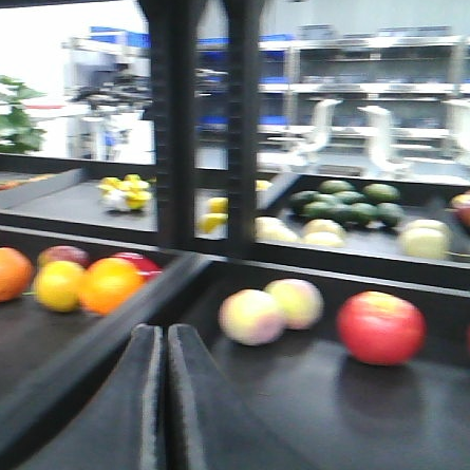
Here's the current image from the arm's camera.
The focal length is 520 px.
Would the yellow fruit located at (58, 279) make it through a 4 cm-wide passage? no
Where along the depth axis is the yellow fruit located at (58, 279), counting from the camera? 82.0 cm
